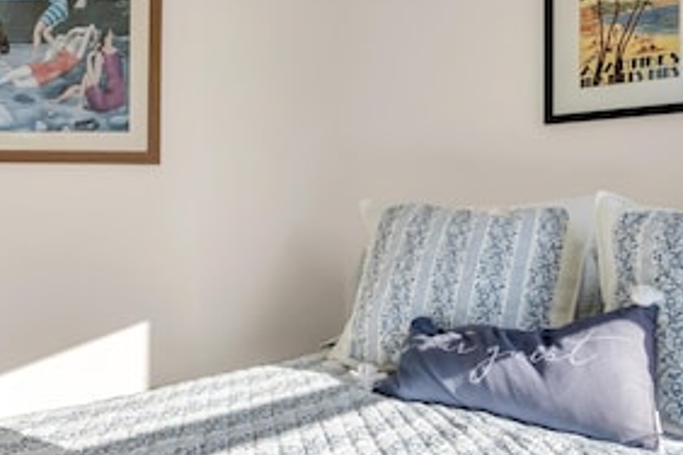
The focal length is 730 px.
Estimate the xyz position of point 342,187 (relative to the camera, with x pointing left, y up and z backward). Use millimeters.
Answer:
(15, 149, -2796)

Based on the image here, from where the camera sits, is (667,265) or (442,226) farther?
(442,226)

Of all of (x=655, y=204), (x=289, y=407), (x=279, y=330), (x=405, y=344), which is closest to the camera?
(x=289, y=407)

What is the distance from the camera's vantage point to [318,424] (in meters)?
1.38

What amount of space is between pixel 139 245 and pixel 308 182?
723 millimetres

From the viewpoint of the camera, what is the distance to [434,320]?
177 cm

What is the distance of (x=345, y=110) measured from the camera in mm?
2785

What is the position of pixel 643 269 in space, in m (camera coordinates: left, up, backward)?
(-0.57, -0.08, -1.60)

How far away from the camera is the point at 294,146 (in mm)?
2633

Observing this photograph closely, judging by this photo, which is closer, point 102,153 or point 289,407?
point 289,407

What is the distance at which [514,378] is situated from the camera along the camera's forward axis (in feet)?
4.93

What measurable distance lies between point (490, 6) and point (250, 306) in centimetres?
122

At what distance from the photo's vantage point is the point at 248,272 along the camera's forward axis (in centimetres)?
245

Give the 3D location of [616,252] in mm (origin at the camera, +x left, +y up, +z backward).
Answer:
(-550, -54, -1688)

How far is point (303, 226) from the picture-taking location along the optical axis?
8.79 ft

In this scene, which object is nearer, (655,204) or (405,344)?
(405,344)

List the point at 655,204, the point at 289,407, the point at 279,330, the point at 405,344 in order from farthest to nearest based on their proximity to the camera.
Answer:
the point at 279,330 → the point at 655,204 → the point at 405,344 → the point at 289,407

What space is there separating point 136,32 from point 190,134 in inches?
14.3

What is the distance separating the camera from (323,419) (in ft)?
4.64

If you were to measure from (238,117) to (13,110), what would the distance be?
28.7 inches

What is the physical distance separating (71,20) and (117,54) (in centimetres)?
18

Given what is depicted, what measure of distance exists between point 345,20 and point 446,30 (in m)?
0.42

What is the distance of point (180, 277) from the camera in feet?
7.41
